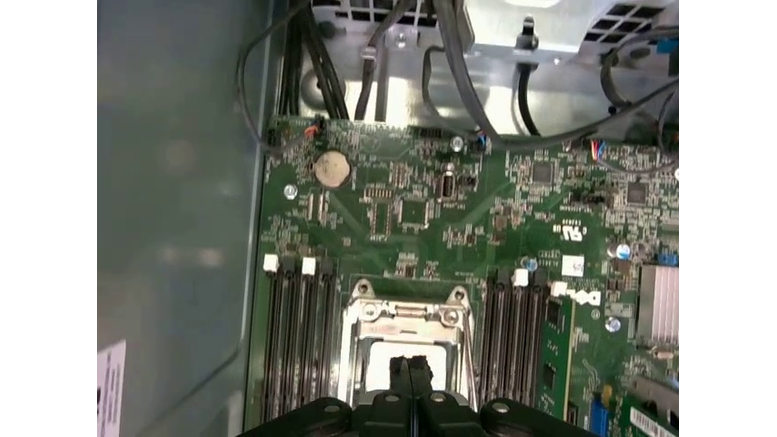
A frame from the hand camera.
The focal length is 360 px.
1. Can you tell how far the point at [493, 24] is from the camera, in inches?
approx. 5.1 inches
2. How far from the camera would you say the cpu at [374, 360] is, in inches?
approx. 7.9 inches
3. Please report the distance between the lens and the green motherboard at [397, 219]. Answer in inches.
approx. 8.3 inches
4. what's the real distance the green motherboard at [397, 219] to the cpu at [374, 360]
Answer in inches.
approx. 3.1 inches
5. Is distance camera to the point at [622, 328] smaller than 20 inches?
yes
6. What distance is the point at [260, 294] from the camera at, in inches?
approx. 8.1 inches
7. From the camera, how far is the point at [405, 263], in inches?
approx. 8.3 inches
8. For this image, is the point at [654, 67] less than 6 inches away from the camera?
no
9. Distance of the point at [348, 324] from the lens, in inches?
approx. 8.1 inches
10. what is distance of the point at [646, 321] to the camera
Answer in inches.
approx. 8.0 inches
